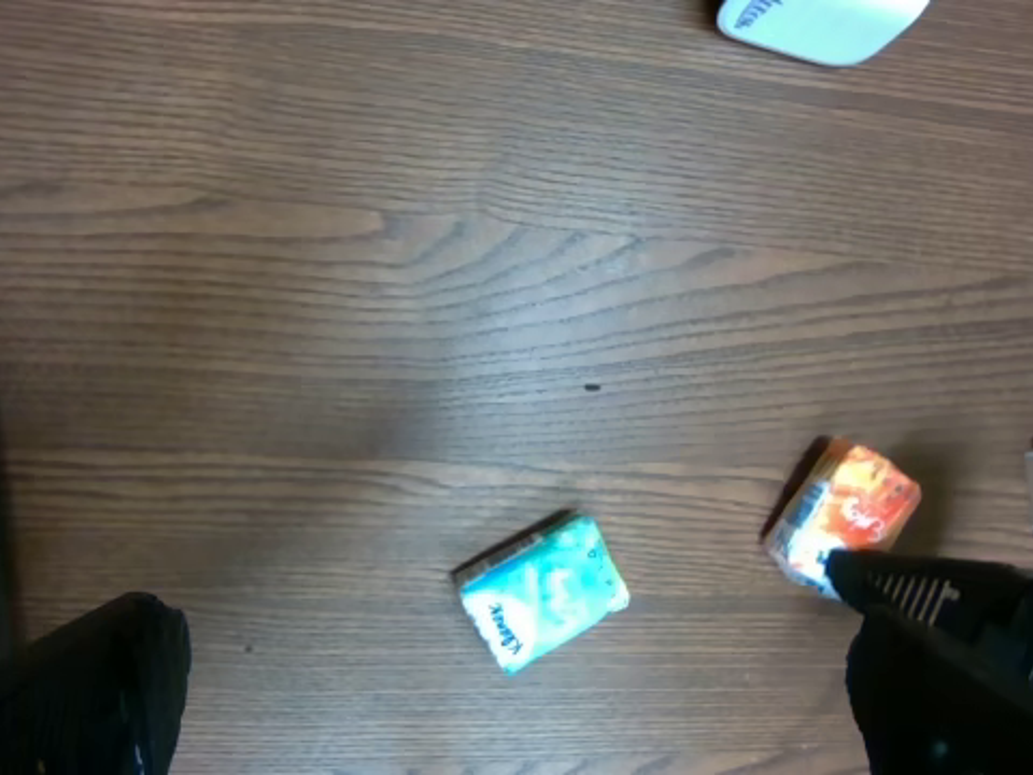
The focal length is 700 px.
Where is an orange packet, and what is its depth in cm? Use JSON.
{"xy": [855, 502], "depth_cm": 36.8}
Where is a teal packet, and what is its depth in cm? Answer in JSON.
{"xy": [543, 588], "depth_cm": 34.1}
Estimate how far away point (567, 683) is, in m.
0.38
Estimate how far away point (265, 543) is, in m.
0.34
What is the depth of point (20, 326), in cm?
32.0
